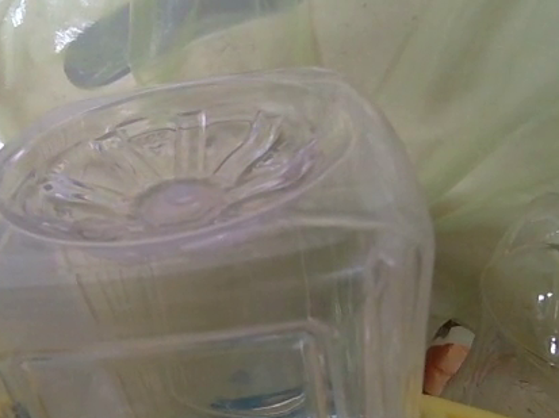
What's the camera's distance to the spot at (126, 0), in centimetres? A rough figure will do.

Somewhere near 18 centimetres.

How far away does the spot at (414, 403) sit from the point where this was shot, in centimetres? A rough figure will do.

Somewhere near 8 centimetres.

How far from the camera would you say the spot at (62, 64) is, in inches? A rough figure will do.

Approximately 7 inches.

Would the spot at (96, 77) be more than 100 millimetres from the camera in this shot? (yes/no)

Yes

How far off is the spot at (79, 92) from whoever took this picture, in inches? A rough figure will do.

That's 7 inches.

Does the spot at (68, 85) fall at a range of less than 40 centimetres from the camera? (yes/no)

Yes

